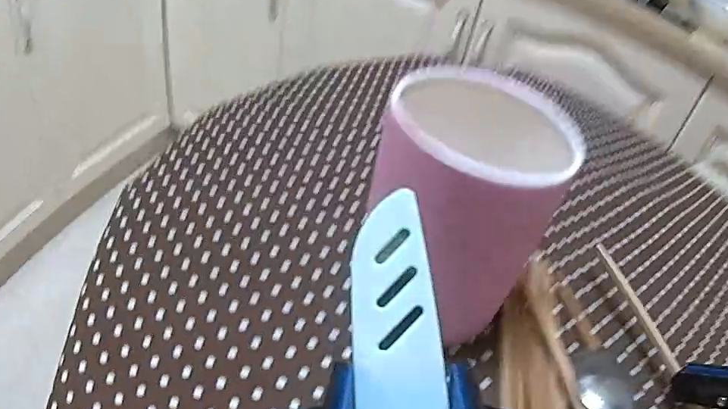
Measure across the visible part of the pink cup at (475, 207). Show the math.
True span ≈ 7.6 cm
Edges: (377, 151), (539, 244)
Span in pixels = √((539 - 377)² + (244 - 151)²) = 187 px
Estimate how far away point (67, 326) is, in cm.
86.6
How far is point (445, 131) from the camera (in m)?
0.21
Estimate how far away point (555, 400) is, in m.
0.22
